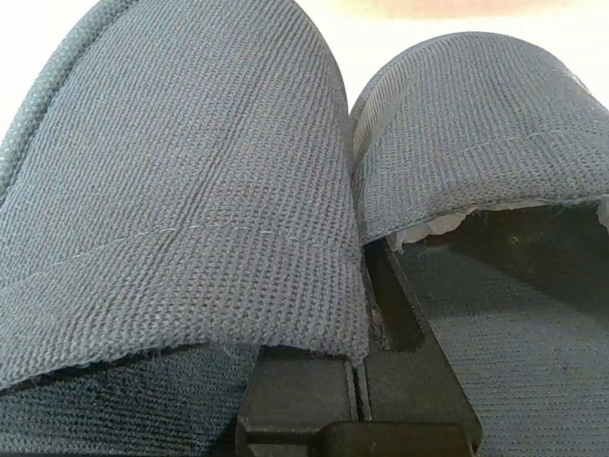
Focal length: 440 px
[INFO] distance from camera to point (598, 56): 602mm.
[INFO] depth to point (606, 90): 598mm.
[INFO] point (28, 31) to point (31, 53) straight line: 34mm.
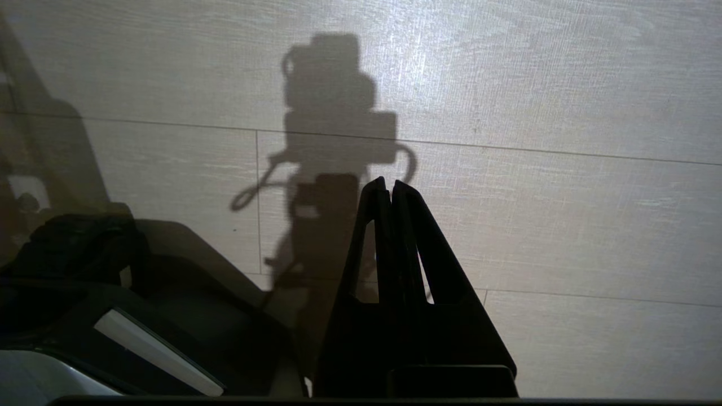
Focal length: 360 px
[INFO] distance from camera to point (48, 18): 391mm.
[INFO] depth to point (598, 349): 536mm.
[INFO] point (396, 130) to point (598, 349) straight line: 449mm.
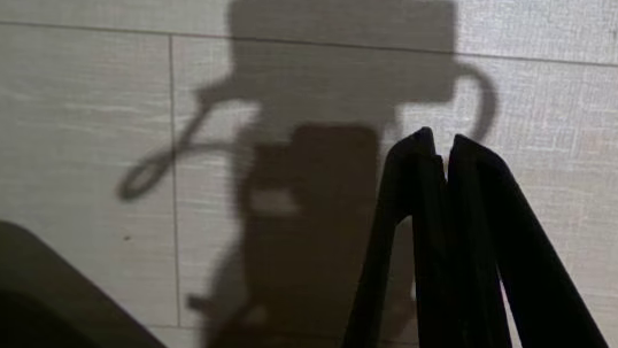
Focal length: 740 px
[INFO] distance from camera to point (526, 46): 418mm.
[INFO] depth to point (350, 223): 470mm.
[INFO] point (233, 254) to point (526, 46) straight line: 225mm.
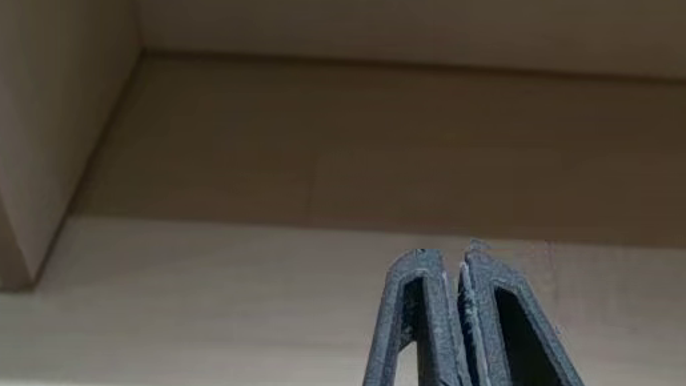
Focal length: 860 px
[INFO] distance from camera to point (389, 228): 1098mm.
[INFO] depth to point (598, 313): 986mm.
[INFO] point (598, 313) to point (582, 201) straight line: 201mm.
